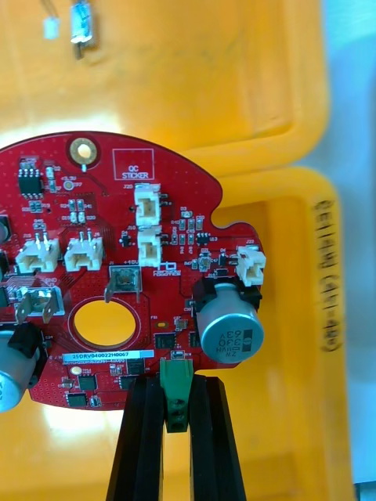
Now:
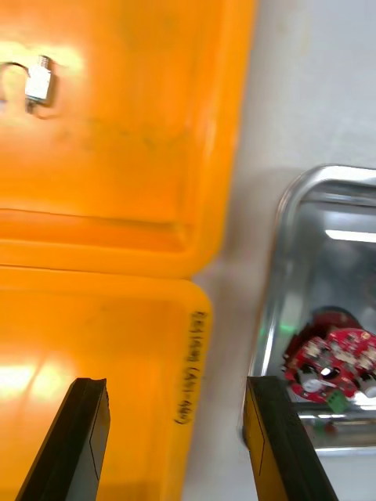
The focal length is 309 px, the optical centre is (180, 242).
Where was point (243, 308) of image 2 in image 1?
[358, 221]
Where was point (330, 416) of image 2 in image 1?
out of view
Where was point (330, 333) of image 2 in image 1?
out of view
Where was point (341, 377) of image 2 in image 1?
out of view
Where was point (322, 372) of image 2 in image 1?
out of view
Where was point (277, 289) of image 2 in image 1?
out of view
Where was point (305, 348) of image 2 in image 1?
out of view
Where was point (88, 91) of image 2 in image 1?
[132, 20]
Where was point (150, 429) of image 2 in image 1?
[282, 387]
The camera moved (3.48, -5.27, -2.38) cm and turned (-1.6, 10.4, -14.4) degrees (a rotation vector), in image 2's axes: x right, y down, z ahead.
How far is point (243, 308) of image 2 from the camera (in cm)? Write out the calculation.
In image 1: (358, 221)
Lens distortion: small
Corrected for the turn = (358, 221) rotated by (1.6, -10.4, 14.4) degrees = (291, 249)
Parallax in y = 249 - 308 = -59 px
Pixels from centre = 249 - 242 = 7 px
Depth = (focal length * move down - pixels from centre * move ahead) / parallax = (309 * (-5.27) - 7 * (-2.38)) / (-59) = (-1628.43 - (-16.66)) / (-59) = -1611.77 / (-59) = 27.3 cm
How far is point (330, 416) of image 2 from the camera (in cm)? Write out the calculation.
In image 1: out of view, so can't triangulate
Depth by eye ~ 30.7 cm
